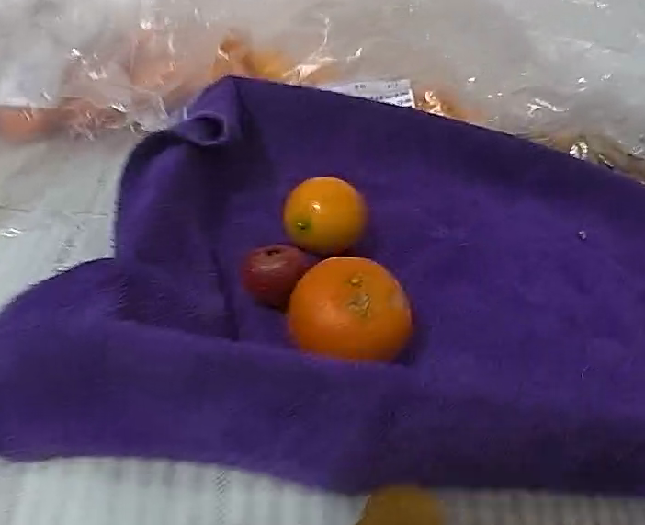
the spot at 325,304 depth estimate (millimeters)	176
deeper object, the spot at 105,55 vs the spot at 397,302	spot at 105,55
the spot at 109,460 observed depth (millimeters)	152
